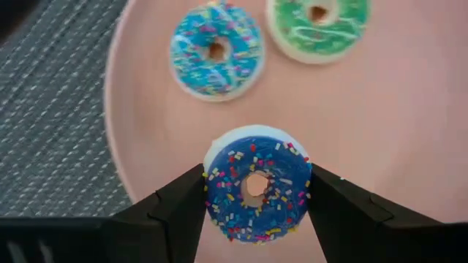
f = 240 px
foreground pick, the small blue sprinkled donut near (256, 150) vs the pink plate: The small blue sprinkled donut
width across the small blue sprinkled donut near (256, 150): 1.6 in
camera range to the green donut near (316, 41): 4.5 in
